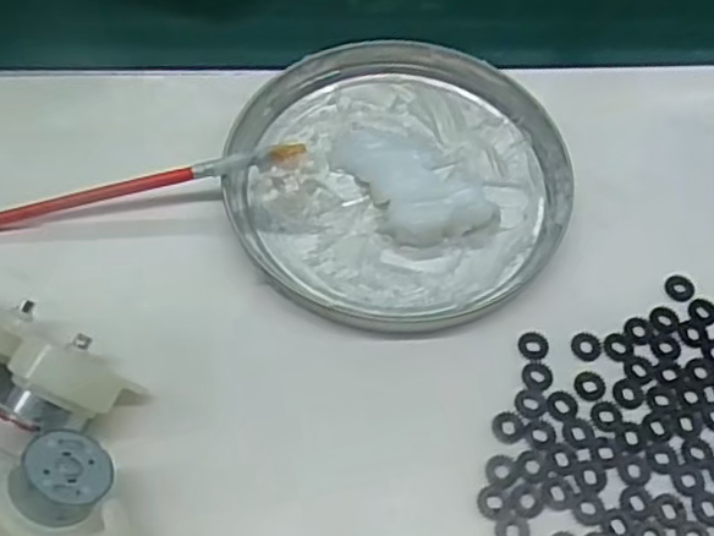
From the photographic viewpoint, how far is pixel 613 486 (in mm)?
237

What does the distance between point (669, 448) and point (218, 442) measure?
14.6 centimetres

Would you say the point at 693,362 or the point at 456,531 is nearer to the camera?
the point at 456,531

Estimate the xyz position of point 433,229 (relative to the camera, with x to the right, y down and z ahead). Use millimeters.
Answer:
(29, -14, 282)

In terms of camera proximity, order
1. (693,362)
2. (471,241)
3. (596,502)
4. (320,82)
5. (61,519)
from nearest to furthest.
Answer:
1. (61,519)
2. (596,502)
3. (693,362)
4. (471,241)
5. (320,82)

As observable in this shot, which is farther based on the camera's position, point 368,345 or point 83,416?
point 368,345

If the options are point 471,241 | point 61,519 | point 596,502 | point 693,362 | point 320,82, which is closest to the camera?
point 61,519

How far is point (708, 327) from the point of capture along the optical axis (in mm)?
267

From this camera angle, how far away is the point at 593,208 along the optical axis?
0.973 feet

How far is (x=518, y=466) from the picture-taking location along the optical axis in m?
0.240

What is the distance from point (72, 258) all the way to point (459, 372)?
14.6 centimetres

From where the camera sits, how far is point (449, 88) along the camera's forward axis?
0.325 m

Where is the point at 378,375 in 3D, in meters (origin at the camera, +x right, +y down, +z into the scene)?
(0.007, 0.036, 0.256)

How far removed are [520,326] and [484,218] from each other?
4.4 cm

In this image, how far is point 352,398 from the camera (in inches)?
9.93

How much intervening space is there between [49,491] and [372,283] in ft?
0.408

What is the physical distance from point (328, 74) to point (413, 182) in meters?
0.072

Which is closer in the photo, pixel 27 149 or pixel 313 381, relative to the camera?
pixel 313 381

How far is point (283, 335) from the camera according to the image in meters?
0.264

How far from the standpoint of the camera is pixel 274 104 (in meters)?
0.317

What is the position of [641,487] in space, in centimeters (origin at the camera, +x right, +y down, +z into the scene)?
(9.1, 7.0, 23.7)

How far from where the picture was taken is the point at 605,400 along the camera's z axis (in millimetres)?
252

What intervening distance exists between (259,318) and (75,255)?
75 mm
